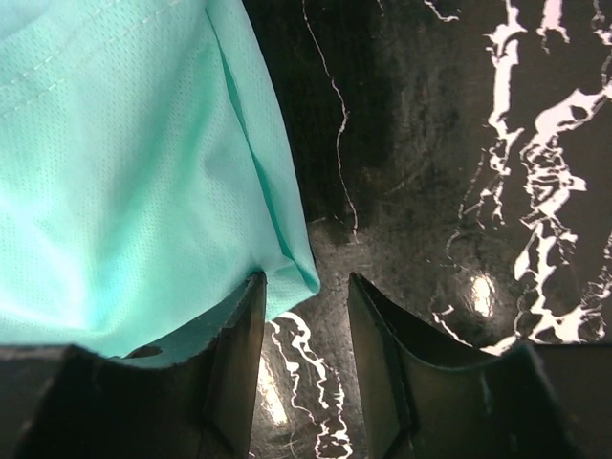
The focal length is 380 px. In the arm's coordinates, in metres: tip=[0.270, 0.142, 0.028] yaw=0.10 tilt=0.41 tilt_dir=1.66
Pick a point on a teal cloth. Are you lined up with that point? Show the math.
Teal cloth: pixel (149, 191)
Spot straight below the gripper: (305, 275)
Gap right in the picture ≈ -0.051 m
Gap up in the picture ≈ 0.042 m
Picture right, in the arm's axes = (cos(yaw), sin(yaw)) = (cos(0.10), sin(0.10)) = (0.995, 0.100)
Picture up, in the arm's axes = (-sin(yaw), cos(yaw)) = (-0.100, 0.995)
Move = gap right * picture right + gap up * picture up = -0.051 * (0.995, 0.100) + 0.042 * (-0.100, 0.995) = (-0.055, 0.037) m
Target = tip + move = (0.270, 0.142) + (-0.055, 0.037) = (0.215, 0.179) m
Length of the move = sqrt((-0.055)^2 + 0.037^2) = 0.066 m
Lined up (within 0.02 m)? 0.066 >= 0.02, so no
